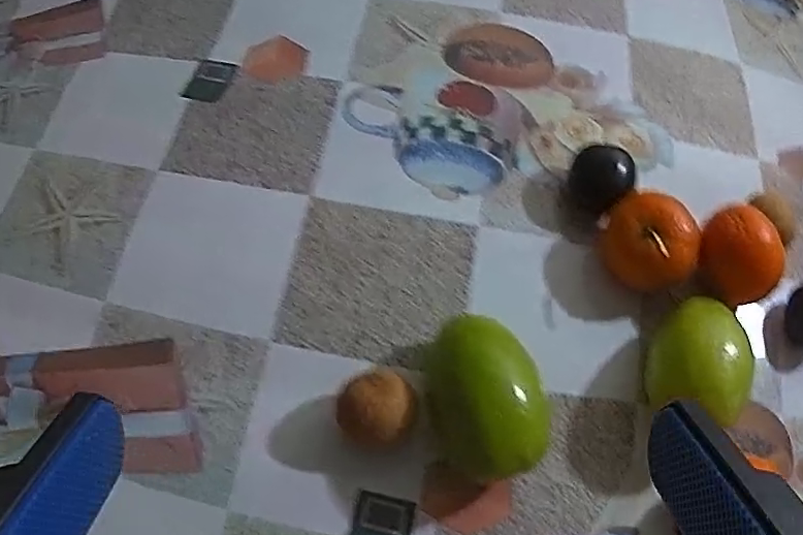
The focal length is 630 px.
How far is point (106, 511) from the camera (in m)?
0.183
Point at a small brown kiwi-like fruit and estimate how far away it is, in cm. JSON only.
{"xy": [773, 205], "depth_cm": 22.6}
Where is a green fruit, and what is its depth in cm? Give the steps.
Location: (486, 400)
Edges: (429, 413), (539, 379)
Span in the image = √((539 - 429)² + (413 - 379)²) = 115 px
Actual span ≈ 3.5 cm
Depth = focal length × actual span / span in the image = 630 × 3.5 / 115 = 19.2 cm
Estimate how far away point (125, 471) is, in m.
0.191
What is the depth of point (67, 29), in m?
0.297
